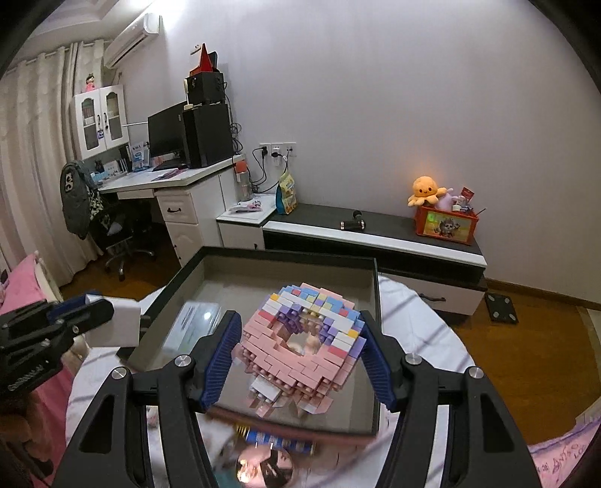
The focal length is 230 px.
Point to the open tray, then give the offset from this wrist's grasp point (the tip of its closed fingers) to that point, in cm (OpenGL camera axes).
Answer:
(285, 259), offset (-1.6, 3.4, -20.9)

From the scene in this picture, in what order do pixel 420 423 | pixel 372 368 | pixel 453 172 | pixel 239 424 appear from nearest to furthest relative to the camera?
pixel 420 423 → pixel 372 368 → pixel 239 424 → pixel 453 172

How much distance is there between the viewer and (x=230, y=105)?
1218mm

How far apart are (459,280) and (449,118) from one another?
832 millimetres

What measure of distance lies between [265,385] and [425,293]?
1.134 m

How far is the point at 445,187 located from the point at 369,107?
596 millimetres

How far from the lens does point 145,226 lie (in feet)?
5.310

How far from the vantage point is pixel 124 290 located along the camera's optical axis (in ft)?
4.592

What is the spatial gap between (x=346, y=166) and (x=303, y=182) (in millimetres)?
283

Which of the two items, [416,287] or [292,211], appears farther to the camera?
[292,211]

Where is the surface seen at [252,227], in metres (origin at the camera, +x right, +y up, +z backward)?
(-0.228, 0.158, -1.193)

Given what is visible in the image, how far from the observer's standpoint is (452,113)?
2.673ft

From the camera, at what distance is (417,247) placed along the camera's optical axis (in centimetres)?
96.0

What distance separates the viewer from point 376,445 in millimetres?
155

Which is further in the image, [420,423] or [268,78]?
[268,78]

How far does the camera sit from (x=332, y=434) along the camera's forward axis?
0.138 metres

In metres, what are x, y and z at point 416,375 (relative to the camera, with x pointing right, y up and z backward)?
(0.041, -0.040, -0.064)

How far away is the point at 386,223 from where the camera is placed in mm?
1153

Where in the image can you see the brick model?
[300,345]
